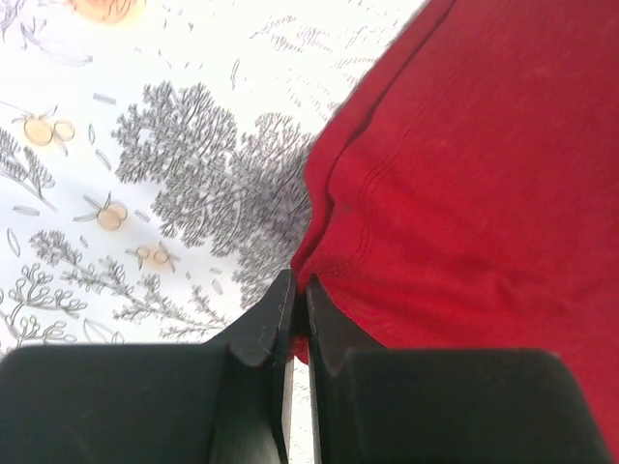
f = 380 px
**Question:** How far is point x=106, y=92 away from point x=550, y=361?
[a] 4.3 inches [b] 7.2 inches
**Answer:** b

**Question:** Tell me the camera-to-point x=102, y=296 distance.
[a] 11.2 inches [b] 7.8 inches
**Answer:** b

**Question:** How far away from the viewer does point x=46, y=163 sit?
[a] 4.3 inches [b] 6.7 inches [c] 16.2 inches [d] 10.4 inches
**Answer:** b

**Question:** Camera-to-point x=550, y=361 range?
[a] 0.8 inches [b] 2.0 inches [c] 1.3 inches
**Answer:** c

